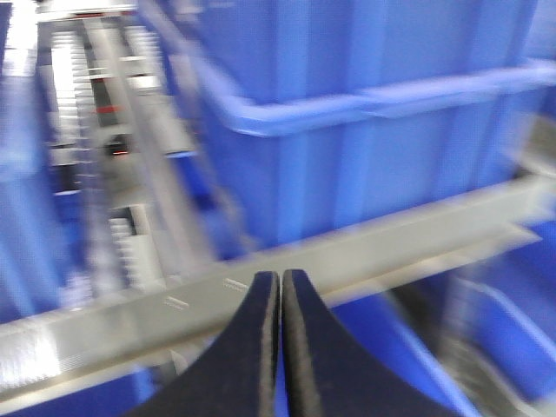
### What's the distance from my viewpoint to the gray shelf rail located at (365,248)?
504 millimeters

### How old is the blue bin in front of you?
I can't tell its age from a photo

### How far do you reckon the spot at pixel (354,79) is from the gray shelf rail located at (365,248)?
200 millimeters

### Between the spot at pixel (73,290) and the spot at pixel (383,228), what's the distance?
337 millimeters

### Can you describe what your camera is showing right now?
Blue plastic bins sit on a grey metal rack, with a dark, narrow two-part shape pointing up from the bottom edge, and much of the view is blurry.

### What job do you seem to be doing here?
Possibly handling bins on a rack

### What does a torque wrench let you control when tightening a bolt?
How much torque is applied

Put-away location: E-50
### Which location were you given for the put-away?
The put-away location is E-50.

